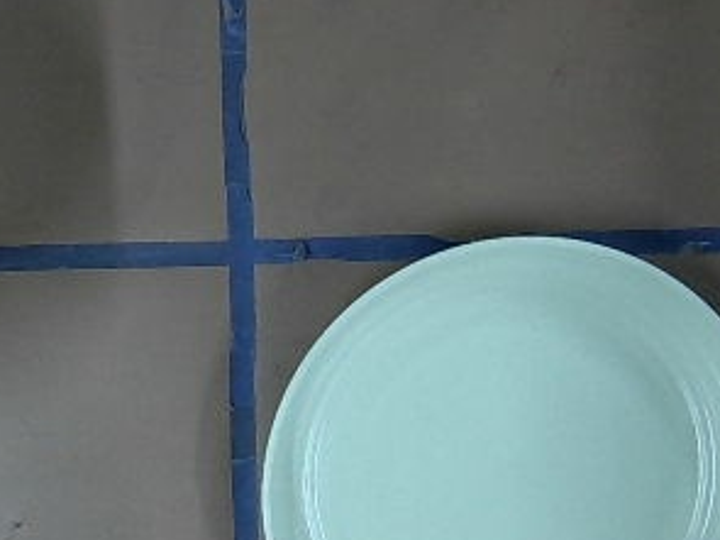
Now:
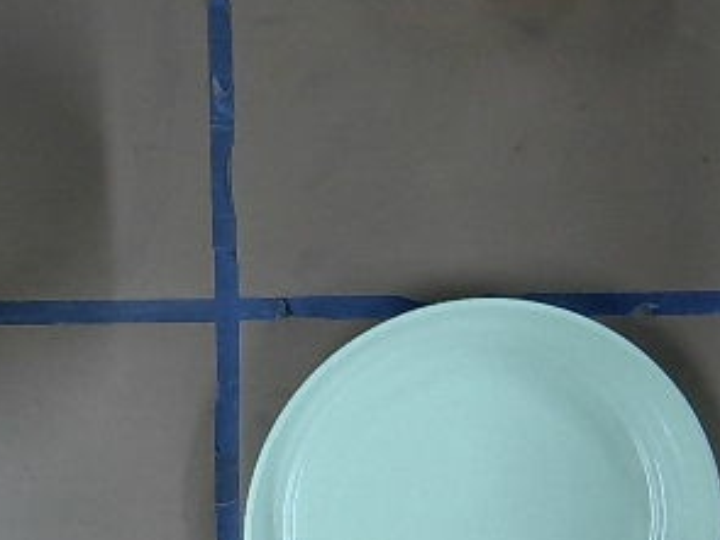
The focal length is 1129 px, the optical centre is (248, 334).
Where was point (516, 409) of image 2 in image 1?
[554, 356]
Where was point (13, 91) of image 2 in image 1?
[5, 15]
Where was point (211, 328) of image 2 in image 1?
[223, 273]
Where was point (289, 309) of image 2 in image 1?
[308, 250]
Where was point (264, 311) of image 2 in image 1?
[281, 254]
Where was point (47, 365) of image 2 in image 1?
[48, 314]
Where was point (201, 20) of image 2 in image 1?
out of view
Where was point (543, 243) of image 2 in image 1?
[584, 175]
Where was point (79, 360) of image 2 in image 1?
[82, 308]
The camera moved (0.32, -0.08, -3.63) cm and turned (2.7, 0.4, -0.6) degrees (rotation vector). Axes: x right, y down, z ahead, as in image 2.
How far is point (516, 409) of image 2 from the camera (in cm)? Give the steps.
Match in image 1: (554, 356)
Lens distortion: small
Without the rotation = (554, 356) rotated by (-2.7, -0.4, 0.6) degrees = (546, 412)
Disparity in x = 546 - 516 = 30 px
Pixels from centre = 546 - 248 = 298 px
Depth = (focal length · move right - pixels from centre · move ahead) / disparity = (1129 · 0.32 - 298 · (-3.63)) / 30 = (361.28 - (-1081.74)) / 30 = 1443.02 / 30 = 48.1 cm
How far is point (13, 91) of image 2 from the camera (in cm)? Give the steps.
Match in image 1: (5, 15)
Lens distortion: small
Without the rotation = (5, 15) rotated by (-2.7, -0.4, 0.6) degrees = (3, 69)
Disparity in y = 69 - 91 = -22 px
Pixels from centre = 69 - 334 = -265 px
Depth = (focal length · move down - pixels from centre · move ahead) / disparity = (1129 · (-0.08) - (-265) · (-3.63)) / (-22) = (-90.32 - 961.95) / (-22) = -1052.27 / (-22) = 47.8 cm
